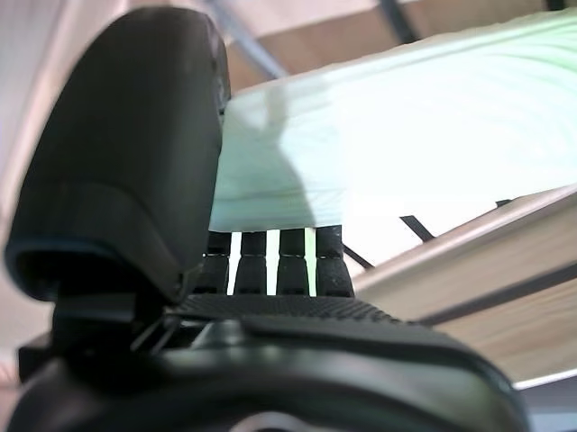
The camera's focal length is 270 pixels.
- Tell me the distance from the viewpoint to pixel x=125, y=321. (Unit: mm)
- 48 mm
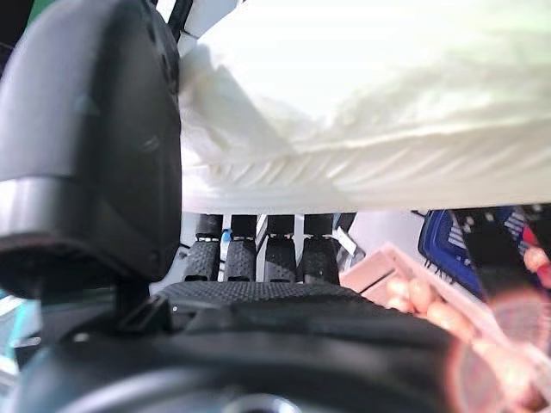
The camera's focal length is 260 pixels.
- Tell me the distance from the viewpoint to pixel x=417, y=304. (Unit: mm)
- 541 mm
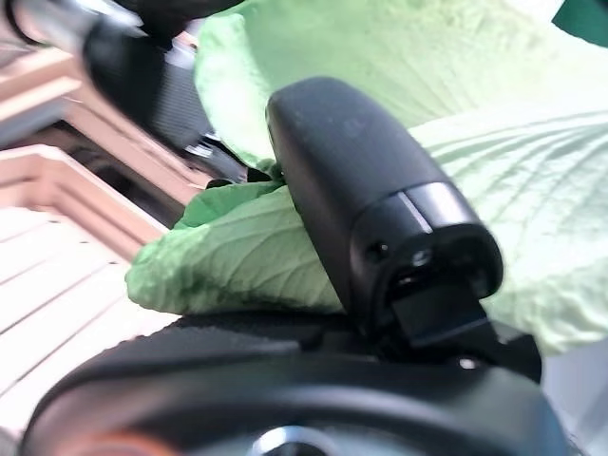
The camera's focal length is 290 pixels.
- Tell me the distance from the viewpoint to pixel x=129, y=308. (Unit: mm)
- 569 mm
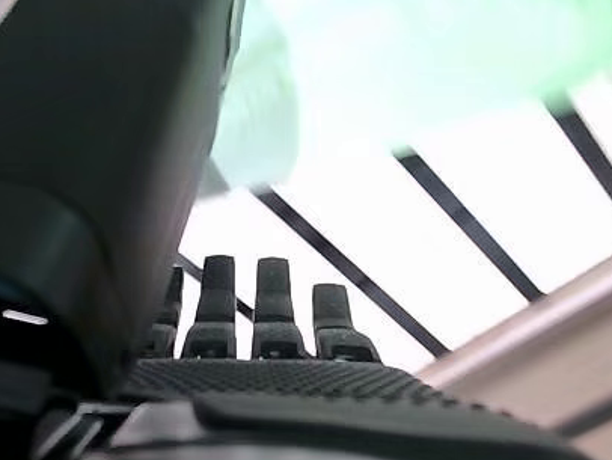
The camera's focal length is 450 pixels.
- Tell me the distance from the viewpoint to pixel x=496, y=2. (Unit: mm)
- 231 mm
